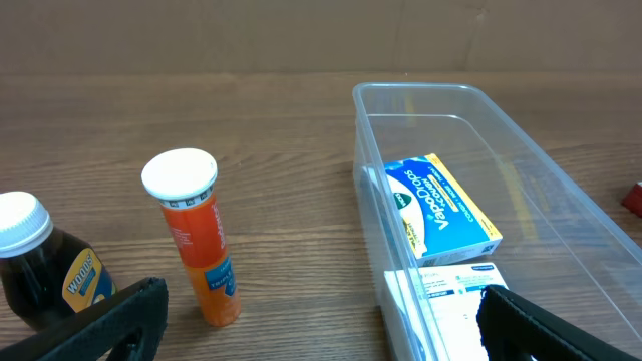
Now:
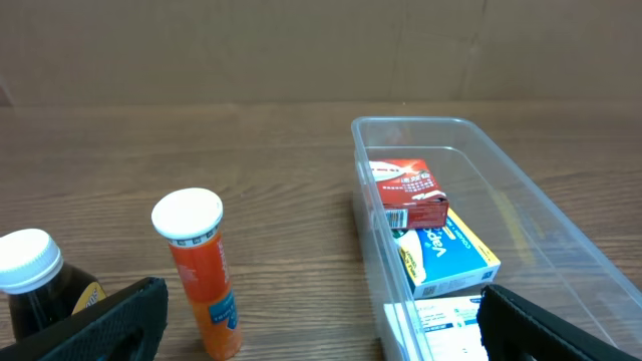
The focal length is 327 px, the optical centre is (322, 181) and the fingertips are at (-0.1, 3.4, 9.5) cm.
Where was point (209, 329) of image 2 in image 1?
[206, 295]
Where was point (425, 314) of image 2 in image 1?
[427, 281]
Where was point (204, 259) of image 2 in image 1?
[198, 222]
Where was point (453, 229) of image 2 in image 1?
[457, 201]
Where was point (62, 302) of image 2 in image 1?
[55, 266]
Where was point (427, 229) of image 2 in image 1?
[430, 200]
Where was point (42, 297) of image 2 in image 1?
[33, 261]
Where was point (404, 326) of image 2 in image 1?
[407, 293]
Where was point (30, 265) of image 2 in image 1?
[17, 227]
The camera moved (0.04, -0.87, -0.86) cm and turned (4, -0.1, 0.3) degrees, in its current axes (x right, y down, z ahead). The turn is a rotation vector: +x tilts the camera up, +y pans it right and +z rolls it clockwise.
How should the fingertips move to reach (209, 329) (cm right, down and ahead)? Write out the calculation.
Match in image 1: (206, 295)
Lens distortion: small
Without the rotation = (206, 295) rotated by (-4, 0.1, -0.3) degrees = (204, 322)
Parallax in y = 322 - 329 = -7 px, too small to triangulate
Depth by eye ≈ 21.0 cm
Right of the camera = (x - centre x) × depth / focal length = (209 - 322) × 21.0 / 327 = -7.3 cm
Down from the camera = (y - centre y) × depth / focal length = (329 - 181) × 21.0 / 327 = 9.5 cm
From the fingertips = (right, down, depth) - fingertips = (-7.3, 9.5, 21.0) - (-0.1, 3.4, 9.5) = (-7.2, 6.1, 11.5) cm
Between the fingers? no
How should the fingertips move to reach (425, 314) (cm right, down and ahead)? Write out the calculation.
Match in image 1: (427, 281)
Lens distortion: small
Without the rotation = (427, 281) rotated by (-4, 0.1, -0.3) degrees = (431, 306)
Parallax in y = 306 - 314 = -8 px, too small to triangulate
Depth by eye ≈ 23.1 cm
Right of the camera = (x - centre x) × depth / focal length = (425 - 322) × 23.1 / 327 = 7.3 cm
Down from the camera = (y - centre y) × depth / focal length = (314 - 181) × 23.1 / 327 = 9.4 cm
From the fingertips = (right, down, depth) - fingertips = (7.3, 9.4, 23.1) - (-0.1, 3.4, 9.5) = (7.4, 6.0, 13.6) cm
Between the fingers? no
